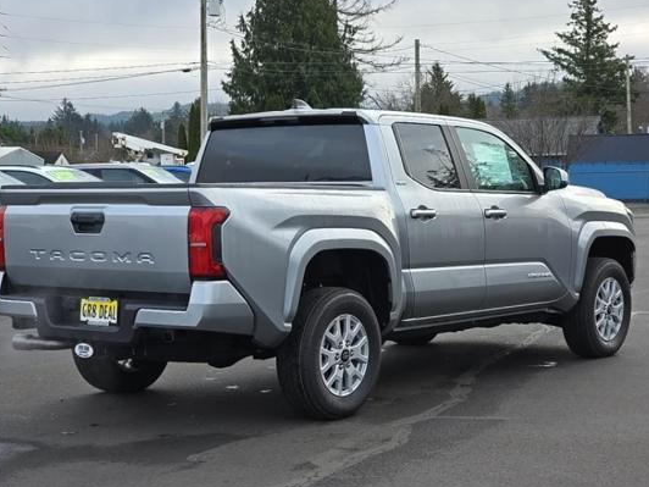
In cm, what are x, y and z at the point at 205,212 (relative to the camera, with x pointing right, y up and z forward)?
(-66, 17, 572)

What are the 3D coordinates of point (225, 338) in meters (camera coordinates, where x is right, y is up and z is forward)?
(-0.59, -0.57, 6.14)

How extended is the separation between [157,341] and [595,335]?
165 inches

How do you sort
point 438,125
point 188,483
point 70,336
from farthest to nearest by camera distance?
point 438,125 > point 70,336 > point 188,483

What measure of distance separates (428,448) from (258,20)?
4031 cm

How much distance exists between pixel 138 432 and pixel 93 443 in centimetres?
34

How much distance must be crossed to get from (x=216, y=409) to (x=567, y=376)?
283cm

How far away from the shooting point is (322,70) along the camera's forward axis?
145 feet

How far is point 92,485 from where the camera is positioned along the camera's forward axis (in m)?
5.29

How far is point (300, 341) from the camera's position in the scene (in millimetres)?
6214

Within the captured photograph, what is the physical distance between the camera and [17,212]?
6454 millimetres

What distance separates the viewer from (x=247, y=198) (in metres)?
5.90

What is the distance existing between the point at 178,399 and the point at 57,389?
3.45ft

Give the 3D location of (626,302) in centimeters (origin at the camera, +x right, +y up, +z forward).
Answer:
(267, -52, 918)

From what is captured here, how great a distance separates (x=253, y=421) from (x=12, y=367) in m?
3.04

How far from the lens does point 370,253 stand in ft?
22.1

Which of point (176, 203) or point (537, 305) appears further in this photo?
point (537, 305)

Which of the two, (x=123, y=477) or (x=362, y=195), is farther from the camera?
(x=362, y=195)

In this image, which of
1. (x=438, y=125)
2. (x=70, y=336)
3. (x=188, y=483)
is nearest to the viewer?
(x=188, y=483)

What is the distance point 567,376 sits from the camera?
8.07 meters

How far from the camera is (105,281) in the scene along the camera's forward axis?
6.06 metres

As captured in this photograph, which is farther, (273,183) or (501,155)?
(501,155)

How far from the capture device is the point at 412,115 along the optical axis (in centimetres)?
764
